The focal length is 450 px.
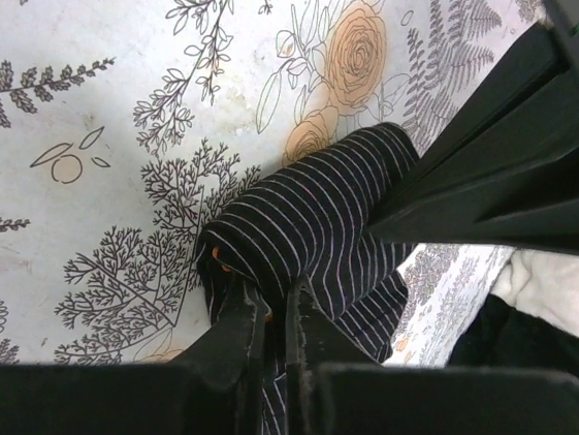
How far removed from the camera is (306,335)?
0.091m

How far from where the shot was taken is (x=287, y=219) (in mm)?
136

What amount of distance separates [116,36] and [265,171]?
0.068 metres

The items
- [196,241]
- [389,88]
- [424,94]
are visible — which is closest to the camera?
[196,241]

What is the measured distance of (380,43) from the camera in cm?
18.2

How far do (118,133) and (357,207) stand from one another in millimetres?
80

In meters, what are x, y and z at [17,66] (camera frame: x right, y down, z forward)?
(-0.057, -0.031, 0.091)

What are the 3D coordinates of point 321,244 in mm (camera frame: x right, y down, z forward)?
(10, 9, 142)

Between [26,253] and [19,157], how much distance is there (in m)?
0.024

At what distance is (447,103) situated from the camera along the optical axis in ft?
0.806

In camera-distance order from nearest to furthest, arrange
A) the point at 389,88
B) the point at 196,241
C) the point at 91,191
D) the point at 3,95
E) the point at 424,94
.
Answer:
the point at 3,95 → the point at 91,191 → the point at 196,241 → the point at 389,88 → the point at 424,94

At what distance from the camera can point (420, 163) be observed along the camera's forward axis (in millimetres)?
147

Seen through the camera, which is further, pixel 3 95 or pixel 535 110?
pixel 535 110

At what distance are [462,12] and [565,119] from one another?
0.482ft

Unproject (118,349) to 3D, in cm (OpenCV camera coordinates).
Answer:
(-5.3, 4.1, 13.6)

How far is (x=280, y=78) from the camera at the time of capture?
0.148 m

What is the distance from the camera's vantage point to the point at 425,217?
14.6 cm

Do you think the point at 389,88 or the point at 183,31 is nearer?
the point at 183,31

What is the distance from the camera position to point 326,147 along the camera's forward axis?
0.166 m

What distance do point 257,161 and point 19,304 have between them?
0.272 ft

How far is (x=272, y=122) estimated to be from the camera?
0.152 m

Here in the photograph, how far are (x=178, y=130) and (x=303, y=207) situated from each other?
44 mm
